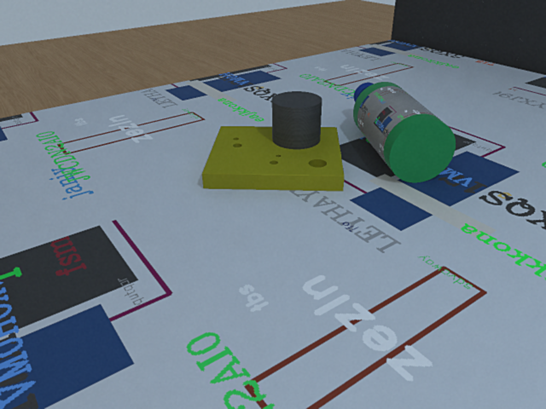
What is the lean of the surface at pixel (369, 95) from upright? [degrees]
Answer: 49
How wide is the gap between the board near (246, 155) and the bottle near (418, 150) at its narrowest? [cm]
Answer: 2.1
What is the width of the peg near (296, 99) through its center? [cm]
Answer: 4.8
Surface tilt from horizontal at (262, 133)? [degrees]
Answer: 0
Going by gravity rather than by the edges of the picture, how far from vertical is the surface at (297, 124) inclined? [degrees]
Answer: 0
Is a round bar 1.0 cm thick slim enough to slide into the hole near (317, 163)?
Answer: Yes.
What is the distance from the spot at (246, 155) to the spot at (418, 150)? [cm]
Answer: 15.5
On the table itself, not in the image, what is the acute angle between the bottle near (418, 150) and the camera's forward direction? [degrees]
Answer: 8
